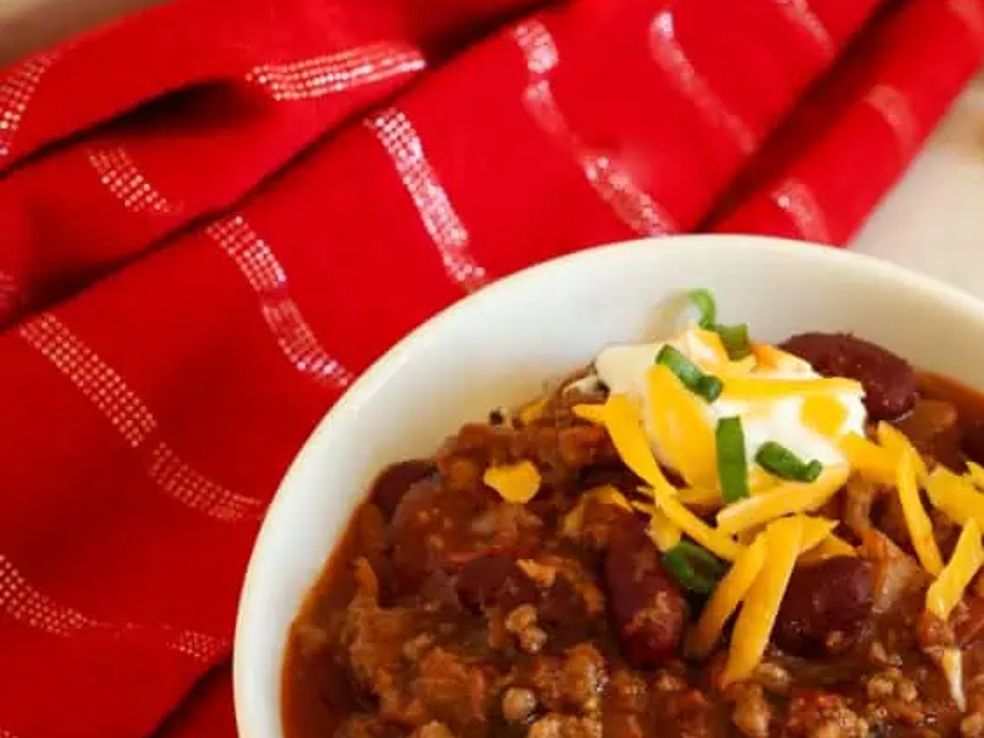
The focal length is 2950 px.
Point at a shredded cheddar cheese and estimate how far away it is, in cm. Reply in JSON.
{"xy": [762, 599], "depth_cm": 39.6}
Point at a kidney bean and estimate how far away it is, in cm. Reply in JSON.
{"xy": [644, 598], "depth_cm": 39.5}
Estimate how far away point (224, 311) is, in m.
0.478
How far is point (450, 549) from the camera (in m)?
0.415
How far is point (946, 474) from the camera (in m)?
0.419
